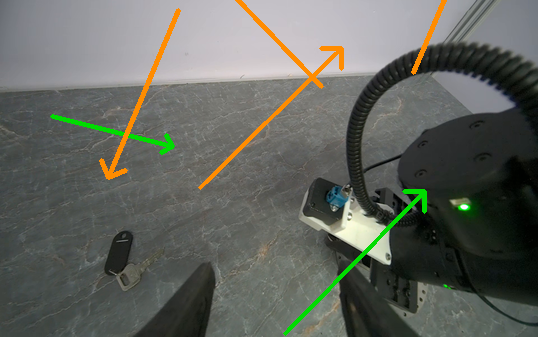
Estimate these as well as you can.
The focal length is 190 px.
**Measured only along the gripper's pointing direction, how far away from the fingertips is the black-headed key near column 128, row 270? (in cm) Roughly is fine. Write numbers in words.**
Nine centimetres

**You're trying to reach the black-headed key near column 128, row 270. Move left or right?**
Left

